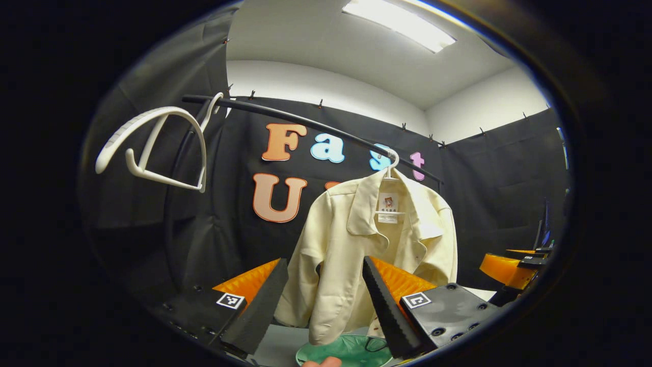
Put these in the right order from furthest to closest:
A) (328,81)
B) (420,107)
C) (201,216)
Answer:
(420,107) → (328,81) → (201,216)

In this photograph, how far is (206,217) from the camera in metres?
0.659

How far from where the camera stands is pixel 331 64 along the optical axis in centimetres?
159.2

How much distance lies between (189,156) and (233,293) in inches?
33.56

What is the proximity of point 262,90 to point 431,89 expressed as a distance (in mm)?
2474

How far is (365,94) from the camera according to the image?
177.2cm

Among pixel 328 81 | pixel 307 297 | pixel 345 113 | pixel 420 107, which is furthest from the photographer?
pixel 420 107

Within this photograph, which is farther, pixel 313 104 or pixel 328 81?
pixel 328 81

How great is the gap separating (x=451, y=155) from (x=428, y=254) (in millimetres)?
1330

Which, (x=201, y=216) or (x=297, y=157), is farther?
(x=297, y=157)

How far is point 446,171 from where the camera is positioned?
1.096 m

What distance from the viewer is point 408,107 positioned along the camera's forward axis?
2068 millimetres

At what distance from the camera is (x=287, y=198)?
842 mm

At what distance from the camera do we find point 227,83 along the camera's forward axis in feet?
2.329

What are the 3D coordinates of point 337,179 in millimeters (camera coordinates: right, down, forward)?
(66, -40, 935)

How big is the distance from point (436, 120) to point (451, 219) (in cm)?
264.9

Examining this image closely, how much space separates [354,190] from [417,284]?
32.5 centimetres

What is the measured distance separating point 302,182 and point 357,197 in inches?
21.08

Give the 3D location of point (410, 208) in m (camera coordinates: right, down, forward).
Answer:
(0.188, 0.057, 0.326)

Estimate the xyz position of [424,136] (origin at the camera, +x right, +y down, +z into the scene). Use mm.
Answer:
(869, -490, 1189)

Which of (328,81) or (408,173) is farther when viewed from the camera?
(328,81)

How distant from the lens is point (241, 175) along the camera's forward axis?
0.857 meters

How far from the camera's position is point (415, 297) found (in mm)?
62
